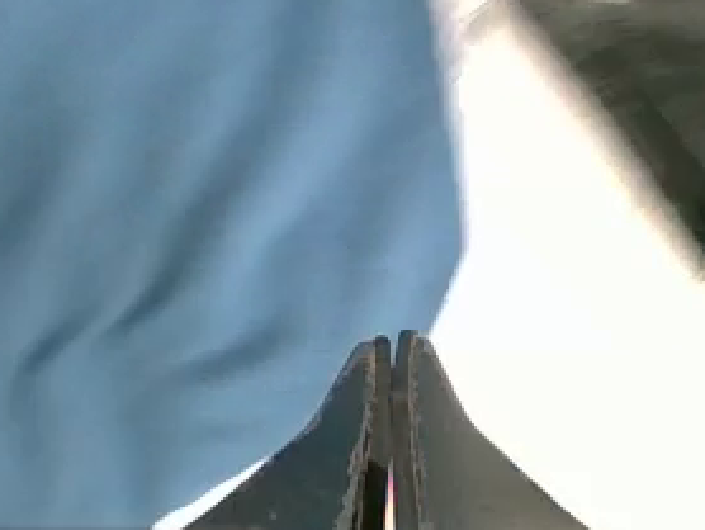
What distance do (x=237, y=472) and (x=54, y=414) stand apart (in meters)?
0.05

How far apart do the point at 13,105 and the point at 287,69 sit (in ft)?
0.21

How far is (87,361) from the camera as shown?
0.20 metres

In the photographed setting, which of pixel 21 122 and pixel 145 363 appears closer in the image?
pixel 21 122

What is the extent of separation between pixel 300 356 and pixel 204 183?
0.05m

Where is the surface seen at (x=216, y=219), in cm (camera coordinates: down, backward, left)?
(-1.0, -21.3, 2.9)

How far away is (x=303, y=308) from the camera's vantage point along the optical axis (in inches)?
9.18

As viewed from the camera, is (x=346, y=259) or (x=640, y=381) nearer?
(x=346, y=259)

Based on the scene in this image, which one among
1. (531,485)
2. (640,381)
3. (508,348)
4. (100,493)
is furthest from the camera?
(640,381)

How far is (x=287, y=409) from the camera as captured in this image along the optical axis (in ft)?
0.77

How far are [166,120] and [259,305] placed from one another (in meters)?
0.05

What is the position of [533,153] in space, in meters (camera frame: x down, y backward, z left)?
(-0.039, -0.342, -0.063)

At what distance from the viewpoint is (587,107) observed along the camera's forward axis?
0.716 ft

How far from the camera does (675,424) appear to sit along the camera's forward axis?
0.43 metres

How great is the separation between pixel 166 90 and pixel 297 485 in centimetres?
13.0

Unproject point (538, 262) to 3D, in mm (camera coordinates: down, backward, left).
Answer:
(-1, -357, -67)

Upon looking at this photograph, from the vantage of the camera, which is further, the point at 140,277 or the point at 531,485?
the point at 140,277

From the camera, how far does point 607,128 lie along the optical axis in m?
0.22

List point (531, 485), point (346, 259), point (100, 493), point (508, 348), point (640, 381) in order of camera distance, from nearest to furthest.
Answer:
point (531, 485) < point (100, 493) < point (346, 259) < point (508, 348) < point (640, 381)

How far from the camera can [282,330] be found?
0.23m

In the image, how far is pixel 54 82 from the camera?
0.19 meters

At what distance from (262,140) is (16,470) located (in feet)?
0.28

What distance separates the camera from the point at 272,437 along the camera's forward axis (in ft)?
0.77
